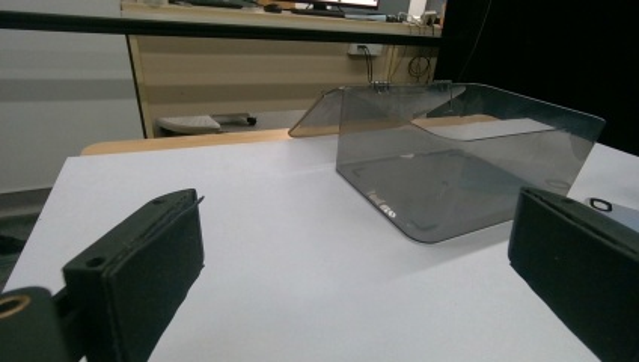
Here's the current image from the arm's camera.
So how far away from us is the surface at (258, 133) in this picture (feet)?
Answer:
about 1.8 ft
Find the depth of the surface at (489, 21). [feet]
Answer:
about 4.4 ft
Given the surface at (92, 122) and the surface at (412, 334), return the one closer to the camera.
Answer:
the surface at (412, 334)
